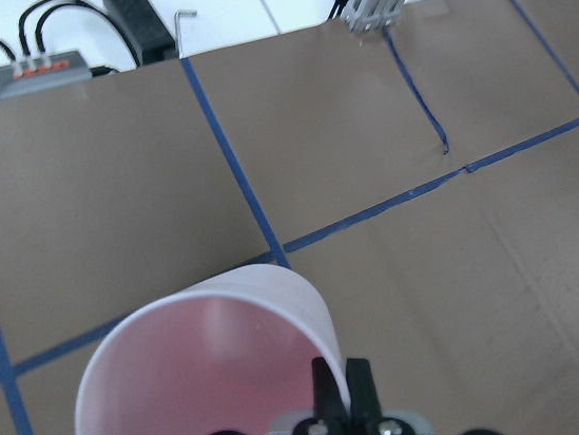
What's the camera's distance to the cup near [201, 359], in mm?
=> 207 mm.
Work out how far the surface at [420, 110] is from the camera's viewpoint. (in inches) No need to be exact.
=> 23 in.
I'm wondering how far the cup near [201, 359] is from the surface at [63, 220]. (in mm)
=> 289 mm.
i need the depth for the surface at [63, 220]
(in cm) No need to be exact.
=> 44 cm.
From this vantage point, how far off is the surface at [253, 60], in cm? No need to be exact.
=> 55 cm.
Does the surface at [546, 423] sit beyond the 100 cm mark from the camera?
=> Nope.
